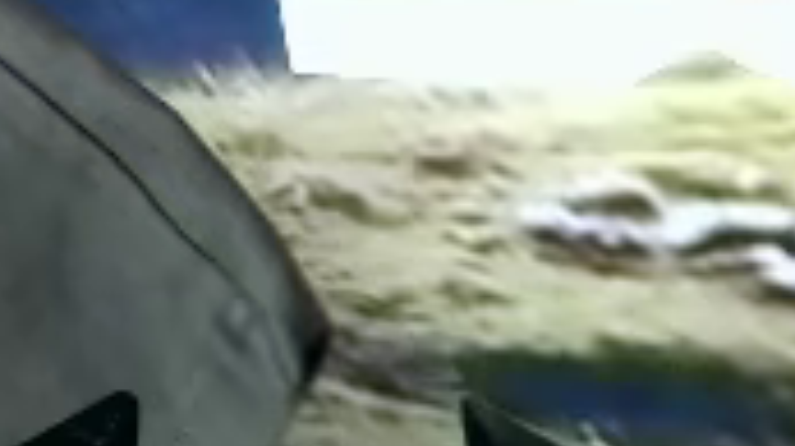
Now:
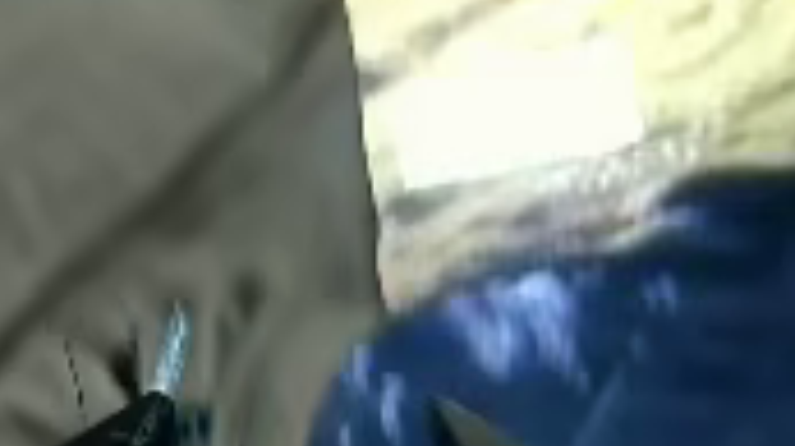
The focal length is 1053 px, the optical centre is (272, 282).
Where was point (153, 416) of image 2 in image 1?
on the gripper
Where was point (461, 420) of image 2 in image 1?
on the gripper
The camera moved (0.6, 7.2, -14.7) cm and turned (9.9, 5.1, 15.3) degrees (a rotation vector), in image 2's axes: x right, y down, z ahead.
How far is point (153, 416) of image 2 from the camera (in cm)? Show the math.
Same point in image 1: it moves with the camera, so can't triangulate
Depth ≈ 18.0 cm
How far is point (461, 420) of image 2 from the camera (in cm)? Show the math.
Same point in image 1: it moves with the camera, so can't triangulate
Depth ≈ 18.2 cm
